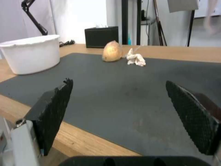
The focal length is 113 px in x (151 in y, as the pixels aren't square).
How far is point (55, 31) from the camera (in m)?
1.018
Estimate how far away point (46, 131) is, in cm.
7.5
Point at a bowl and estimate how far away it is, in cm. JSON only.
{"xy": [31, 52], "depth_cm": 41.6}
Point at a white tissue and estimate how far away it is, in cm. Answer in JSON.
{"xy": [135, 59], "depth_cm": 45.6}
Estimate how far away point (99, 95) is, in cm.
29.9
